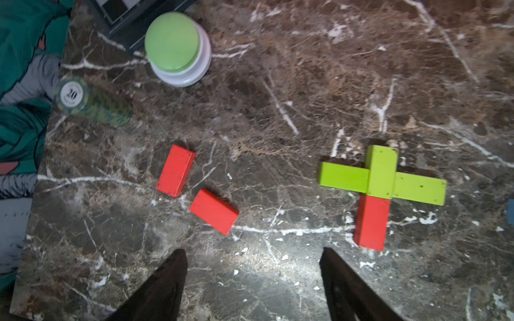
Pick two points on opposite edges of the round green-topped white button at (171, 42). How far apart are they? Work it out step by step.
Physical size ≈ 7.0 cm
Edge pixels: (144, 42), (199, 42)
Size in the image = 199 − 144 = 55 px
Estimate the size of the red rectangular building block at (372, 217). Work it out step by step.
Physical size ≈ 5.9 cm
Edge pixels: (367, 247), (376, 197)
Size in the image = √((376 − 367)² + (247 − 197)²) = 51 px
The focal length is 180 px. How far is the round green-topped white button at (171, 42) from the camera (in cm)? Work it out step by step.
Depth = focal length × physical size / size in the image = 180 × 7.0 / 55 = 22.9 cm
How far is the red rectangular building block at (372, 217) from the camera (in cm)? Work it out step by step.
Depth = focal length × physical size / size in the image = 180 × 5.9 / 51 = 20.8 cm
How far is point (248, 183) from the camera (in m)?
0.248
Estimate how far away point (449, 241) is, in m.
0.229
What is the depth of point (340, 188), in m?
0.240
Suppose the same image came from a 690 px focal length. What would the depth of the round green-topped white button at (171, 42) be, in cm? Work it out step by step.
Depth = focal length × physical size / size in the image = 690 × 7.0 / 55 = 87.8 cm
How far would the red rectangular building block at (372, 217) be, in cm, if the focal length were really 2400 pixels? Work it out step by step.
Depth = focal length × physical size / size in the image = 2400 × 5.9 / 51 = 277.6 cm
